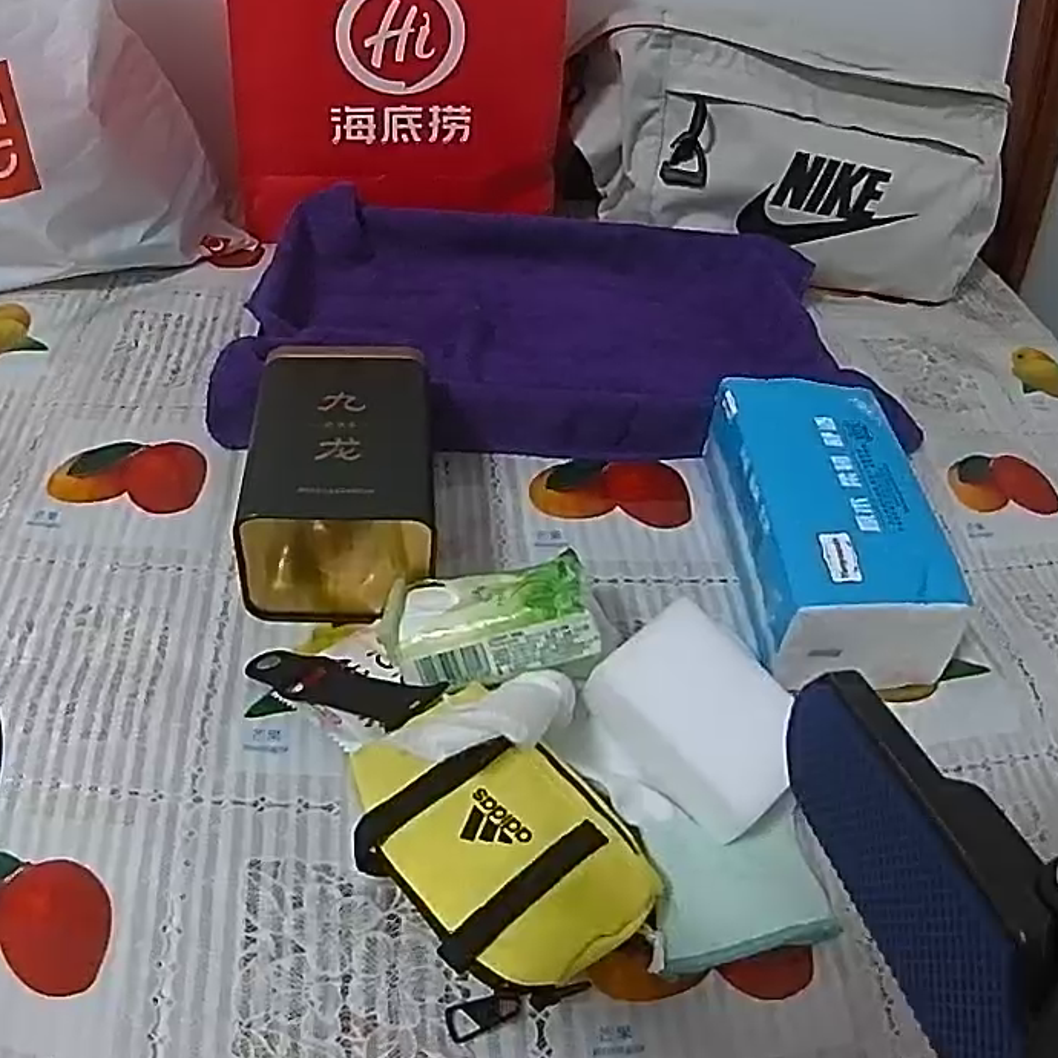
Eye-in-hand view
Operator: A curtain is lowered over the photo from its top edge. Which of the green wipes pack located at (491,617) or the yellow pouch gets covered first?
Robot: the green wipes pack
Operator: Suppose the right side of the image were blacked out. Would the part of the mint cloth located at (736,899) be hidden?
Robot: yes
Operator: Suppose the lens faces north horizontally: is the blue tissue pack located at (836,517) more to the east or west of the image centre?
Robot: east
